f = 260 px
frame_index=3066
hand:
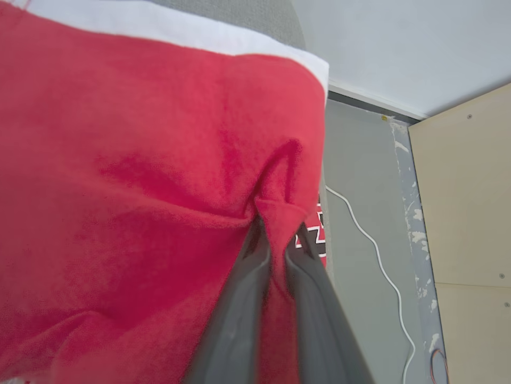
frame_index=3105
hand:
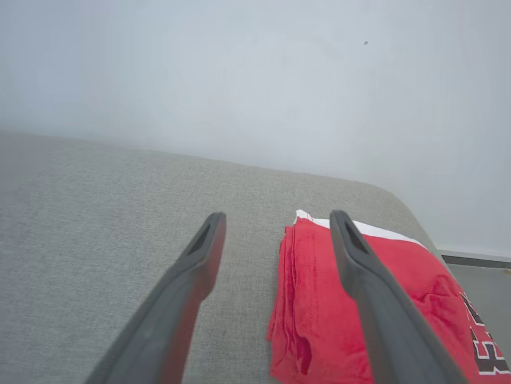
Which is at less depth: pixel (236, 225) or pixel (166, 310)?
Pixel (166, 310).
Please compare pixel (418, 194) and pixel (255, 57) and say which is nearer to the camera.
Pixel (255, 57).
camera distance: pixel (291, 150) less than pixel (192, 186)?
No.
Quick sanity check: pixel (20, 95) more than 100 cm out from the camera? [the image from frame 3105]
No.
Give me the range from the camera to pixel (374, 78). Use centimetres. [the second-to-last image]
68.6 cm.
